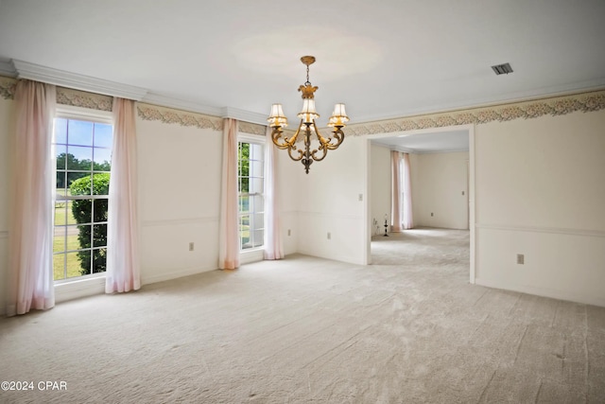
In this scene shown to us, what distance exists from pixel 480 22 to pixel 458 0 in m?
0.44

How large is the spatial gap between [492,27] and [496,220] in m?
2.98

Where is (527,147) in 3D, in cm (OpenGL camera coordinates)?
(304, 74, -457)

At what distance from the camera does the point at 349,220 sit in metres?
6.50

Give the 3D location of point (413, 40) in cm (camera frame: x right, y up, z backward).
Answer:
(97, 142, -296)

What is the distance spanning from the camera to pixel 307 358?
283cm

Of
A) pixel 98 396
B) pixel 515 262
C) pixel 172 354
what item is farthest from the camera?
pixel 515 262

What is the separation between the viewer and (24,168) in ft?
12.3

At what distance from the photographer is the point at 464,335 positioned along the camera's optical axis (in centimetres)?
326

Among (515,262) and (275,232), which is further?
(275,232)

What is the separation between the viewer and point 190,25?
2.72 meters

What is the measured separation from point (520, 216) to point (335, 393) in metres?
3.77

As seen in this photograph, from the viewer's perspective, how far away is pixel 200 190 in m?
5.57

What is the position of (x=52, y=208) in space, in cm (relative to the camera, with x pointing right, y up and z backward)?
(-295, -8, -399)

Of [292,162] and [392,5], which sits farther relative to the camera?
[292,162]

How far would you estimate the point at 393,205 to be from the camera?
35.5ft

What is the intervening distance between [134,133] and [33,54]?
1410 mm

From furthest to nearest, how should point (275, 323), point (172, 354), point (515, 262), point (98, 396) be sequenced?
point (515, 262), point (275, 323), point (172, 354), point (98, 396)

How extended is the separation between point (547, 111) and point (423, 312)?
3105 millimetres

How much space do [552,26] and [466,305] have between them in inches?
118

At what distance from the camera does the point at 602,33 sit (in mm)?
2791

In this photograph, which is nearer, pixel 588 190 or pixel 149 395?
pixel 149 395

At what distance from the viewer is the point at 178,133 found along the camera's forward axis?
5.25 m
